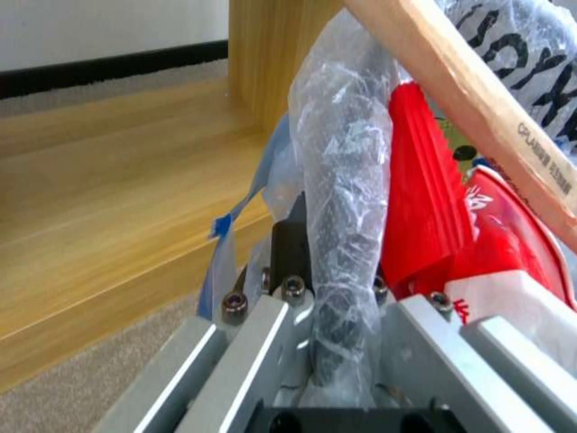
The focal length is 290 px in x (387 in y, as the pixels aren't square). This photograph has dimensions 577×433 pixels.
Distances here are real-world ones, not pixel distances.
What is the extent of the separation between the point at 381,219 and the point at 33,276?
512 millimetres

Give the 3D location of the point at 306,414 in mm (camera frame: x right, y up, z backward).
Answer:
(4, -32, -64)

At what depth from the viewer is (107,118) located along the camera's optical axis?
627 millimetres

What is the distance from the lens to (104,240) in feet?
1.537

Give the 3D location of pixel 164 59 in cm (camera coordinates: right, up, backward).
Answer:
(-39.2, 37.3, -92.1)

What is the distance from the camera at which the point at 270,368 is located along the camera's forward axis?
7.9cm

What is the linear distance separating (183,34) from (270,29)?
469 millimetres

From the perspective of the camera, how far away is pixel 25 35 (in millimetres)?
713

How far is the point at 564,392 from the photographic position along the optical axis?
6.4 centimetres

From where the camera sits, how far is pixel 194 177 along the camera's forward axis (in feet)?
1.903

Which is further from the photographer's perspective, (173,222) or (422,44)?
(173,222)

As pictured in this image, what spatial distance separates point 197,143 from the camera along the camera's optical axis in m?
0.636

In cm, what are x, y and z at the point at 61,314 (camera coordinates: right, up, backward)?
(-31.6, -10.0, -40.2)

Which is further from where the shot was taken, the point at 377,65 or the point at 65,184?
the point at 65,184

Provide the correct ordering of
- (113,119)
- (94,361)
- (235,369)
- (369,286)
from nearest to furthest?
(235,369) < (369,286) < (94,361) < (113,119)

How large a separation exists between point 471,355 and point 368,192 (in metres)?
0.048

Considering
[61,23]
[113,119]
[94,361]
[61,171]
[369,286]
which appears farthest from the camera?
[61,23]

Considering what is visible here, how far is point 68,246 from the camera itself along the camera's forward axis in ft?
1.484

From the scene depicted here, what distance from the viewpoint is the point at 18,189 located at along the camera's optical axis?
0.493 m

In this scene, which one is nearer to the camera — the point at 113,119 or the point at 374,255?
the point at 374,255

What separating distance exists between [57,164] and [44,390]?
0.962ft

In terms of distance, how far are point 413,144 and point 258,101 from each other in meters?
0.629

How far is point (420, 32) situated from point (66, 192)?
1.969 feet
